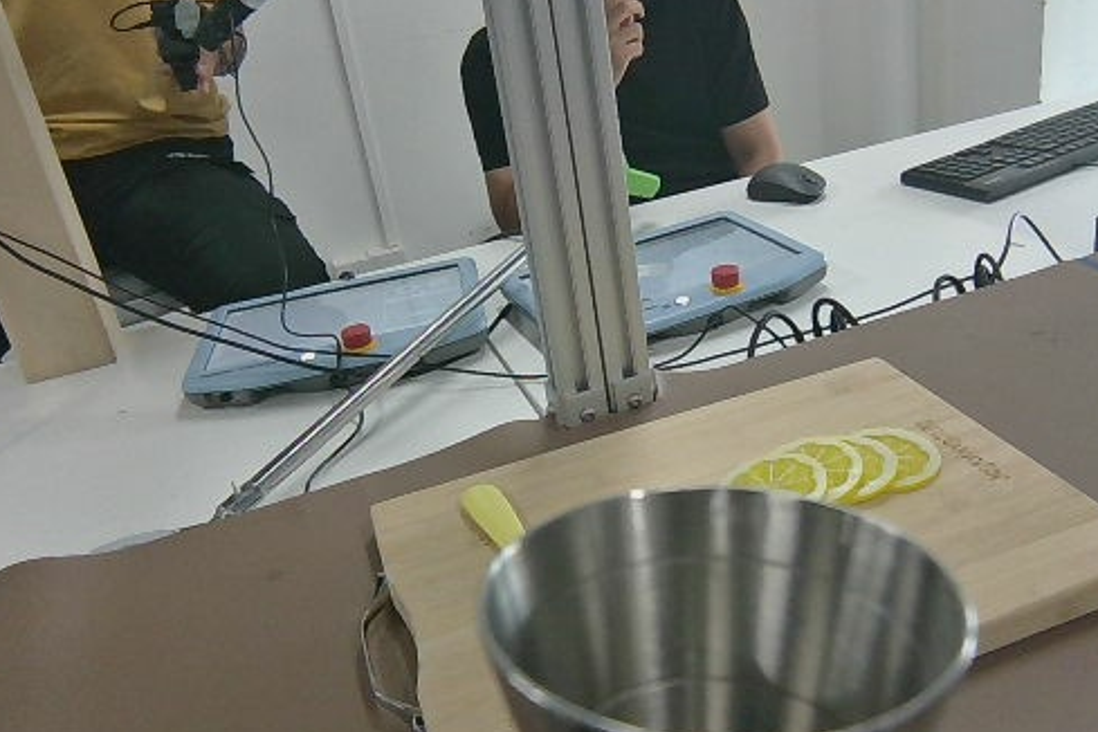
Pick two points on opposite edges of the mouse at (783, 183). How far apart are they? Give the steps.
Physical span ≈ 9.8 cm
Endpoints: (748, 183), (825, 183)
Apparent span = 825 - 748 = 77 px
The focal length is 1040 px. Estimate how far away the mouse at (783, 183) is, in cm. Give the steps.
Depth = focal length × physical span / apparent span = 1040 × 9.8 / 77 = 132.4 cm
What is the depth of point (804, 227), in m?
1.241
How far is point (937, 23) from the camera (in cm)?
248.9
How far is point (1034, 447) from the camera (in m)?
0.583
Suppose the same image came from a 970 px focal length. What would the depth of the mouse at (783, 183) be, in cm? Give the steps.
Depth = focal length × physical span / apparent span = 970 × 9.8 / 77 = 123.5 cm
